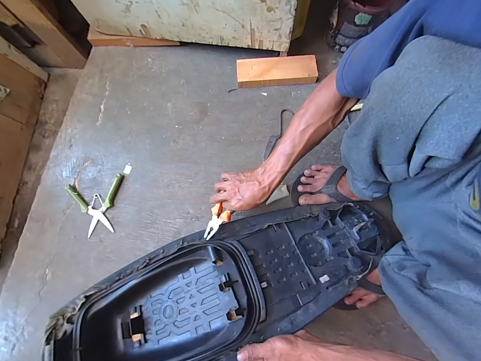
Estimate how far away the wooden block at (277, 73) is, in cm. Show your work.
Edges: (236, 74), (317, 68)
True size parallel to the image plane ≈ 25.0 cm
Apparent size = sqrt((317 - 236)^2 + (74 - 68)^2) = 81 px
Focal length ≈ 220 px
Depth = focal length * true size / apparent size = 220 * 25.0 / 81 = 67.9 cm
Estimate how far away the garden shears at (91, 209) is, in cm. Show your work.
Edges: (65, 189), (125, 176)
True size parallel to the image plane ≈ 16.5 cm
Apparent size = sqrt((125 - 65)^2 + (189 - 176)^2) = 61 px
Depth = focal length * true size / apparent size = 220 * 16.5 / 61 = 59.5 cm
